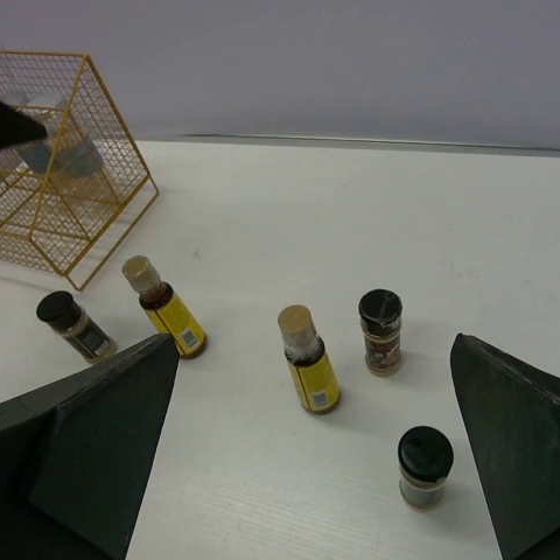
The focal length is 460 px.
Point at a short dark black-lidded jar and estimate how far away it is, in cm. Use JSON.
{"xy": [425, 449], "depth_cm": 34.0}
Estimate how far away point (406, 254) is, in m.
0.593
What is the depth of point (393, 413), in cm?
46.6
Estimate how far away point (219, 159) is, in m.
0.792
